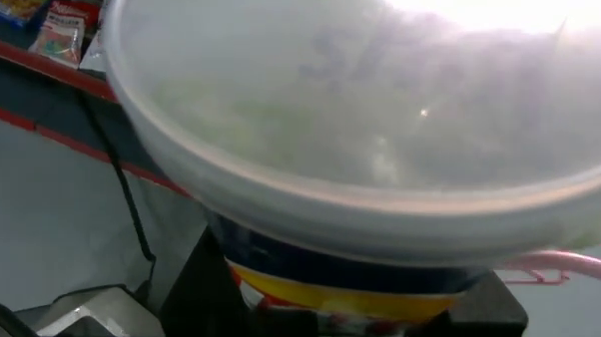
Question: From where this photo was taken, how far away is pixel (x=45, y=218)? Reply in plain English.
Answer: Depth: 1076 mm.

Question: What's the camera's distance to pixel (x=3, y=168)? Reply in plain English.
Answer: 1121 mm from the camera.

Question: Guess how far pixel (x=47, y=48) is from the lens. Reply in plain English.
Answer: Somewhere near 793 mm.

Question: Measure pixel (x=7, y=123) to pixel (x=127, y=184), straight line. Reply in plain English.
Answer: I get 510 mm.

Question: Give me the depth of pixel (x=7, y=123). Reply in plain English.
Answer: Close to 1180 mm.

